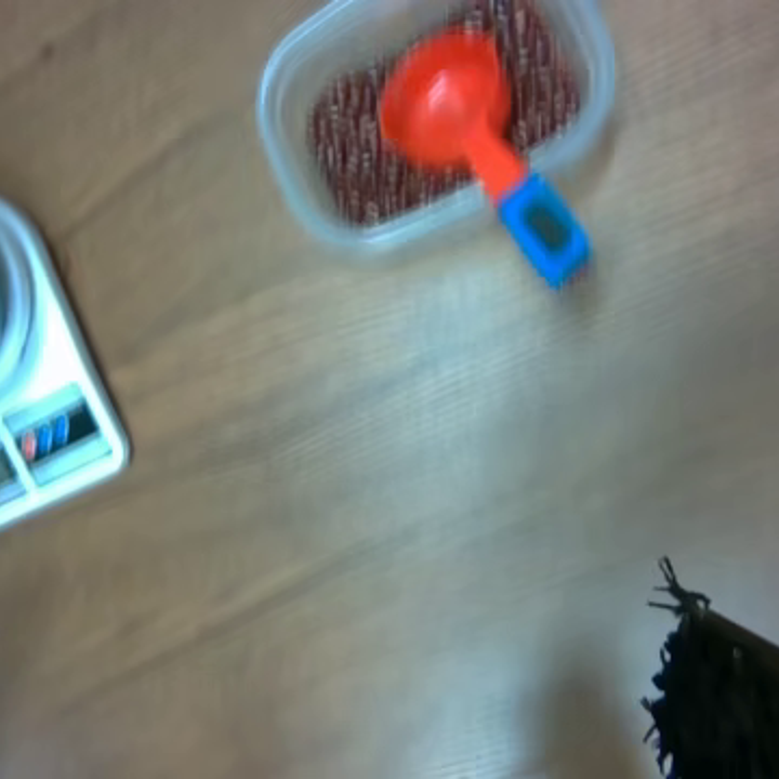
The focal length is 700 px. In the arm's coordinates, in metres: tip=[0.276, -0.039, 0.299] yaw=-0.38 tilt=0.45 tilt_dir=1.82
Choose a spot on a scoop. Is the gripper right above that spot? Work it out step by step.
Scoop: at (446, 96)
Spot straight below the gripper: (487, 414)
Offset right in the image ~ -0.019 m
Offset up in the image ~ 0.157 m
Image right, in the arm's axes = (cos(yaw), sin(yaw)) = (cos(-0.38), sin(-0.38)) = (0.929, -0.371)
Image up, in the arm's axes = (-sin(yaw), cos(yaw)) = (0.371, 0.929)
Move = offset right * image right + offset up * image up = -0.019 * (0.929, -0.371) + 0.157 * (0.371, 0.929) = (0.041, 0.153) m
New position = tip + move = (0.276, -0.039) + (0.041, 0.153) = (0.317, 0.114) m
Distance to move = sqrt(0.041**2 + 0.153**2) = 0.158 m
Lined up (within 0.02 m)? 0.158 >= 0.02, so no
